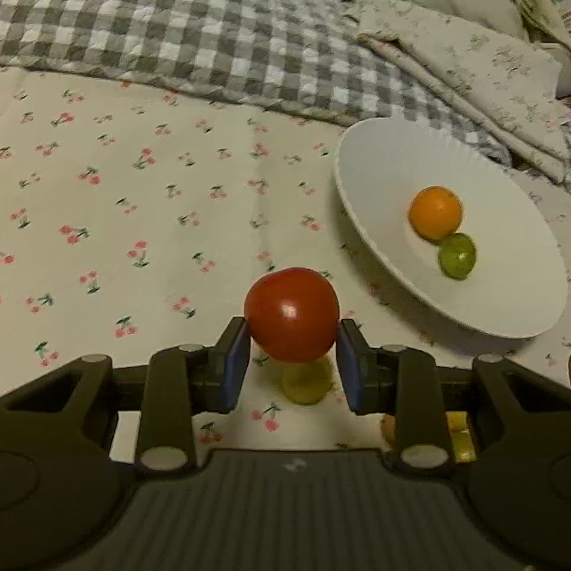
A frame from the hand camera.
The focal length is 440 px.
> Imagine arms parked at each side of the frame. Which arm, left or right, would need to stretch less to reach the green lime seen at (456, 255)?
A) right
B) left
A
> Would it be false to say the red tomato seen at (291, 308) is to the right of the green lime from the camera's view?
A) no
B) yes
B
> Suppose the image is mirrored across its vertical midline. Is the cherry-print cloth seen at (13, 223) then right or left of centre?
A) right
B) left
A
